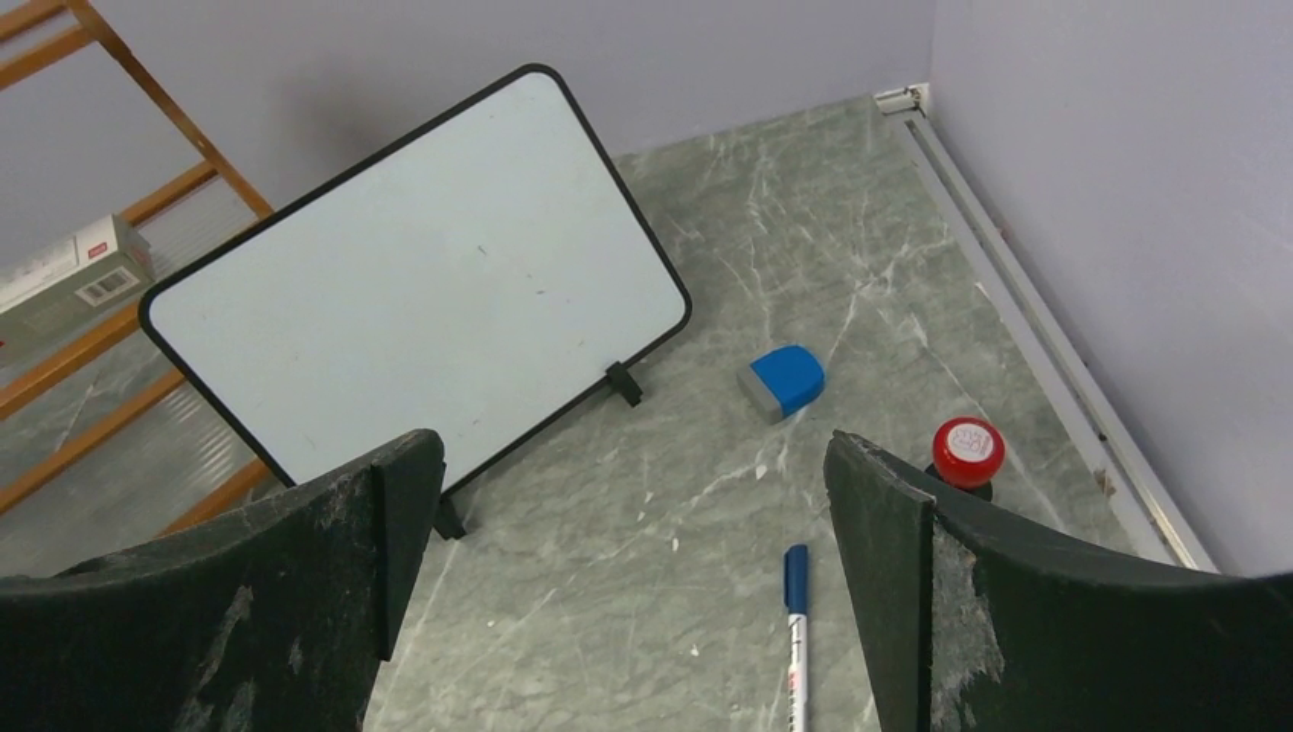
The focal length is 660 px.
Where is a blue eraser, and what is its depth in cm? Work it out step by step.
Pixel: (781, 383)
Endpoints: (751, 400), (818, 360)
Apparent size = sqrt((818 - 751)^2 + (400 - 360)^2) = 78 px
Physical size: about 5.6 cm
Depth = focal length * physical size / apparent size = 660 * 5.6 / 78 = 47.4 cm
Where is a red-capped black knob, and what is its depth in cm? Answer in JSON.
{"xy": [965, 449], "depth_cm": 34.8}
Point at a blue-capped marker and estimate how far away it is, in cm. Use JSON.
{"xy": [795, 642], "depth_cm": 37.4}
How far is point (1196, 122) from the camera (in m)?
0.338
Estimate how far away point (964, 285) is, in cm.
50.1
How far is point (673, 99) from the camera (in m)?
0.649
